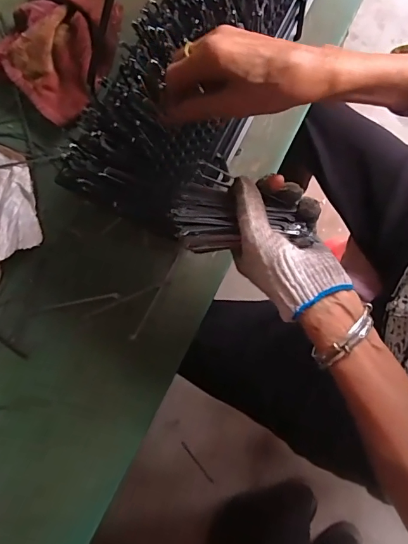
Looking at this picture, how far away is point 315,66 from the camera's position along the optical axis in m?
0.28

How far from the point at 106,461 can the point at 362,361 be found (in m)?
0.29

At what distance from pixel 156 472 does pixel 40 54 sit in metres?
0.86

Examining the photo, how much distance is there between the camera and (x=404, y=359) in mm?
402

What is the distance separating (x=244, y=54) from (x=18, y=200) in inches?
14.35

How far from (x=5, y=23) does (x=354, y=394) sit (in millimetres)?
646

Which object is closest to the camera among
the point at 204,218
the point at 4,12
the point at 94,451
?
the point at 204,218

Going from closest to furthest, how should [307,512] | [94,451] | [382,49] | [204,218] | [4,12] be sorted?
[204,218], [94,451], [4,12], [307,512], [382,49]

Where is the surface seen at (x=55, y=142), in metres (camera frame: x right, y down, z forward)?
(-0.186, -0.172, 0.539)

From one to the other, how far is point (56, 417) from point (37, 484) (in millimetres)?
63

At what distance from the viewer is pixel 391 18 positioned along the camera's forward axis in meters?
1.13

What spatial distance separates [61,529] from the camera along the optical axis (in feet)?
1.60

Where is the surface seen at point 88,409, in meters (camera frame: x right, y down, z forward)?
(-0.116, 0.136, 0.504)

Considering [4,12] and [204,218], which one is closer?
[204,218]

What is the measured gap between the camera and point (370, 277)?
1.909 feet

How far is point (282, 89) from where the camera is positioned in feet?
0.93

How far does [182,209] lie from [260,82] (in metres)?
0.14

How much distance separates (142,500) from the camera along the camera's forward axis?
0.98m

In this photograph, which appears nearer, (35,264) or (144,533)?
(35,264)

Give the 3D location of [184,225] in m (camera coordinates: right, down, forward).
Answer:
(-0.014, -0.045, 0.370)

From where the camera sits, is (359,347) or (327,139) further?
(327,139)

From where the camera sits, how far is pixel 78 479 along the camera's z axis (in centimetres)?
49.4

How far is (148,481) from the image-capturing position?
1.00m
